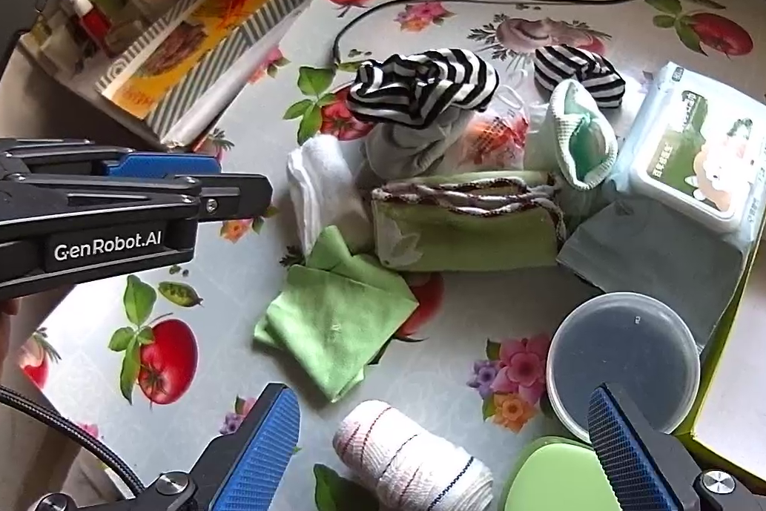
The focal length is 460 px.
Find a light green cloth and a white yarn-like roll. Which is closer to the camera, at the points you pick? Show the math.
Light green cloth: pixel (339, 307), depth ~ 27.6 cm
White yarn-like roll: pixel (422, 475), depth ~ 19.6 cm
Comparison: 19.6 < 27.6
Answer: white yarn-like roll
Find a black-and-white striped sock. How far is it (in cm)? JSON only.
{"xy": [558, 62], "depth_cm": 30.8}
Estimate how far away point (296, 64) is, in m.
0.403
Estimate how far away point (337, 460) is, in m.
0.246
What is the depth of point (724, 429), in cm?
20.7
